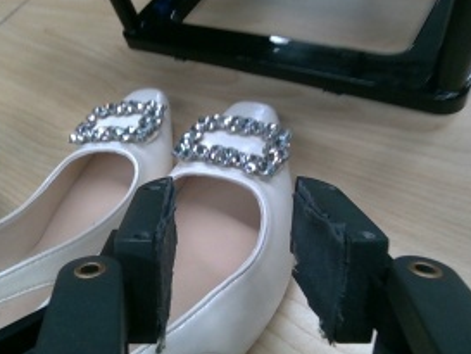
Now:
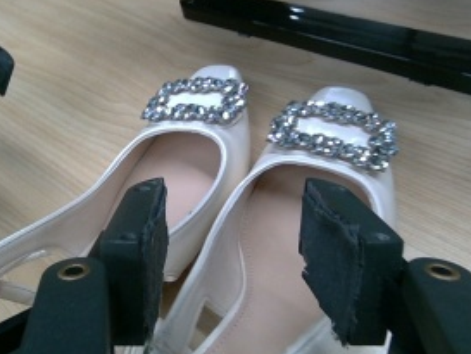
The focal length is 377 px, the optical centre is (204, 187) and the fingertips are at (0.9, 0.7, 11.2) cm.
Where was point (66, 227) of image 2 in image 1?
out of view
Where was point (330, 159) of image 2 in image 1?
[225, 168]
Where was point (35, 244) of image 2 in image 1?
out of view
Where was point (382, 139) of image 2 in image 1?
[277, 146]
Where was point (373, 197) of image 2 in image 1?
[261, 201]
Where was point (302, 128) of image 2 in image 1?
[205, 141]
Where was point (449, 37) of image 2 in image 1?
[355, 50]
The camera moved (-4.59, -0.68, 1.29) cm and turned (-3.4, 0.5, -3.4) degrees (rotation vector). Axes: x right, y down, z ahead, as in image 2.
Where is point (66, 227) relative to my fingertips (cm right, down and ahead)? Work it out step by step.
Same point in image 1: out of view, so can't triangulate
Depth ≈ 17.3 cm
Right of the camera = (x − centre x) × depth ÷ focal length = (66 − 204) × 17.3 ÷ 377 = -6.3 cm
Down from the camera = (y − centre y) × depth ÷ focal length = (227 − 187) × 17.3 ÷ 377 = 1.8 cm
Offset = (right, down, depth) − fingertips = (-6.3, 1.8, 17.3) − (0.9, 0.7, 11.2) = (-7.2, 1.1, 6.1) cm
Between the fingers? no
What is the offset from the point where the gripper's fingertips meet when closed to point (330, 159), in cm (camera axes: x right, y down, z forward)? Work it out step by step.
Same point in image 1: (225, 168)
Lens distortion: small
Corrected for the turn = (225, 168) rotated by (3.4, -0.5, 3.4) degrees = (224, 147)
Disparity in x = 224 − 330 = -106 px
Pixels from centre = 224 − 204 = 20 px
Depth = (focal length × move right − pixels from centre × move ahead) ÷ disparity = (377 × (-4.59) − 20 × 1.29) ÷ (-106) = (-1730.43 − 25.8) ÷ (-106) = -1756.23 ÷ (-106) = 16.6 cm
Right of the camera = (x − centre x) × depth ÷ focal length = (330 − 204) × 16.6 ÷ 377 = 5.5 cm
Down from the camera = (y − centre y) × depth ÷ focal length = (159 − 187) × 16.6 ÷ 377 = -1.2 cm
Offset = (right, down, depth) − fingertips = (5.5, -1.2, 16.6) − (0.9, 0.7, 11.2) = (4.6, -1.9, 5.4) cm
Between the fingers? no
